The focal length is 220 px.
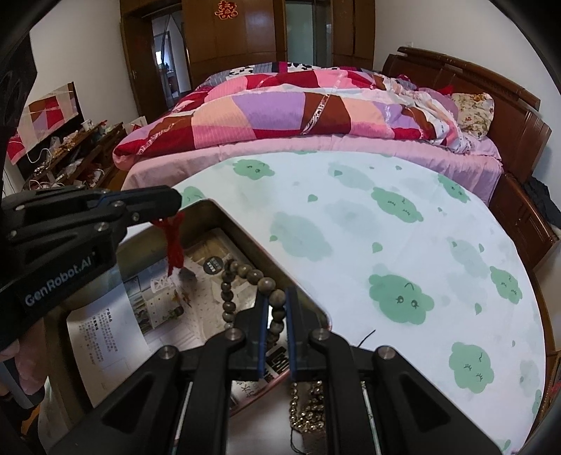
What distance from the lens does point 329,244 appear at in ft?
0.65

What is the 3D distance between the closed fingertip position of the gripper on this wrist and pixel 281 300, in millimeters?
24

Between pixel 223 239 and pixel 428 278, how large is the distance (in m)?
0.20

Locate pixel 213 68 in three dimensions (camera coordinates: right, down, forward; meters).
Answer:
(-0.824, -2.348, 2.172)

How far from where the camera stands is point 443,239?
0.19 metres

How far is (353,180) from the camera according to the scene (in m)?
0.26

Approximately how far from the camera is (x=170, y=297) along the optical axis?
0.537 ft

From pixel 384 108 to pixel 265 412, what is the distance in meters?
1.01

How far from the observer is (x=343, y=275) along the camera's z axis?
176 millimetres

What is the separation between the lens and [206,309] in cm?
15.8

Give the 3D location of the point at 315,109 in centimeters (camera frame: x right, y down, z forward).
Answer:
(14.7, -45.4, 64.7)

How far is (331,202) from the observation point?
0.23 meters

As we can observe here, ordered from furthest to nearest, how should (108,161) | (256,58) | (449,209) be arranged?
(256,58), (108,161), (449,209)

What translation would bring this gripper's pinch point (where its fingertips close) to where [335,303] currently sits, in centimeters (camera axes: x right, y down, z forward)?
(4.8, 1.5, 3.1)

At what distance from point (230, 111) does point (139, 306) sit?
2.263 ft

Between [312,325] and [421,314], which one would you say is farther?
[421,314]

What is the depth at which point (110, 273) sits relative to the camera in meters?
0.15

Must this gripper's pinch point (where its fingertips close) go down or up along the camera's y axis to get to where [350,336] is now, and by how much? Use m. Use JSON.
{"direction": "down", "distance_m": 0.037}

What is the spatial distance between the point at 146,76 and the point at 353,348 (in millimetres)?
3929

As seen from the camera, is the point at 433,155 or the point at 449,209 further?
the point at 433,155

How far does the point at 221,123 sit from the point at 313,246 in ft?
2.05

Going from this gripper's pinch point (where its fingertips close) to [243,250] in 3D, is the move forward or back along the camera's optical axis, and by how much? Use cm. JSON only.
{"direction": "forward", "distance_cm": 5.3}

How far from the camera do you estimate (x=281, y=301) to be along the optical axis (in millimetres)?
106

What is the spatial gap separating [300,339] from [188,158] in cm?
70.6

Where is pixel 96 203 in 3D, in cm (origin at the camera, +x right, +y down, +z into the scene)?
(-10.1, -2.0, 9.0)

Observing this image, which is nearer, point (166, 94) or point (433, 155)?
point (433, 155)

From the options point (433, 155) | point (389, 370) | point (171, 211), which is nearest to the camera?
point (389, 370)
